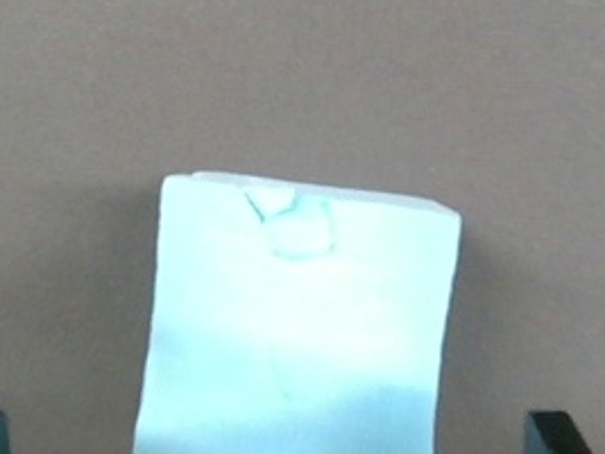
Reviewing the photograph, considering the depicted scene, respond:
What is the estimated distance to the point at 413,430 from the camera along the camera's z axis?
18.9 centimetres

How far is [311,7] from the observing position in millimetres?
226

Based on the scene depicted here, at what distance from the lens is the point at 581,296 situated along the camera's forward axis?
0.23m

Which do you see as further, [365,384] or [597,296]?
[597,296]

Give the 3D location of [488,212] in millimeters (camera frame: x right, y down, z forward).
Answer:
(49, -4, 231)

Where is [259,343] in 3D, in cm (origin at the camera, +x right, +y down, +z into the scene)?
(-0.9, 2.4, 19.0)

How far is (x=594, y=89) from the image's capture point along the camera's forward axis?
0.23m

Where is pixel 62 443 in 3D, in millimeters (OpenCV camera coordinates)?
(-63, 56, 237)

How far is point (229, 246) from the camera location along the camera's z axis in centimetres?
19.0

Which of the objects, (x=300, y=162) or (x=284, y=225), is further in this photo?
(x=300, y=162)

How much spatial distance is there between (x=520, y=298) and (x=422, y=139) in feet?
0.16

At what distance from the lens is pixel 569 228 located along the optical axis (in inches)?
9.11

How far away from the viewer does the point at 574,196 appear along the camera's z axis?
23.1 centimetres

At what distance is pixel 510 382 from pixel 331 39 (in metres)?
0.10

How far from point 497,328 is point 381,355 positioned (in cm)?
5.7

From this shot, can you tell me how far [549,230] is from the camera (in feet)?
0.76

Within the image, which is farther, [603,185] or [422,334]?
[603,185]

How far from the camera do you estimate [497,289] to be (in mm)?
233

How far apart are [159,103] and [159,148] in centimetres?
1.2

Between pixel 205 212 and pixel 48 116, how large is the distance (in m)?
0.06

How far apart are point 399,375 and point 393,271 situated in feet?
0.07
